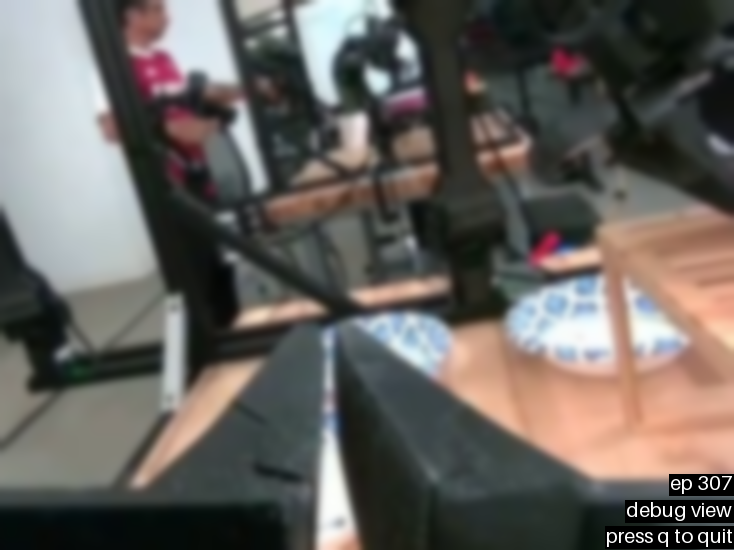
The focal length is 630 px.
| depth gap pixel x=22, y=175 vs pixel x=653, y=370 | 334.9 centimetres |
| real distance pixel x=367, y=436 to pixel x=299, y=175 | 226.0 centimetres |
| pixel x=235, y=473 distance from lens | 6.0 centimetres |
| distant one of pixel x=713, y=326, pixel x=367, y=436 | pixel x=713, y=326 |
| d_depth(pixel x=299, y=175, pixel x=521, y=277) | 148.5 centimetres |
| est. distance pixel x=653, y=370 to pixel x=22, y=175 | 428.6 centimetres |
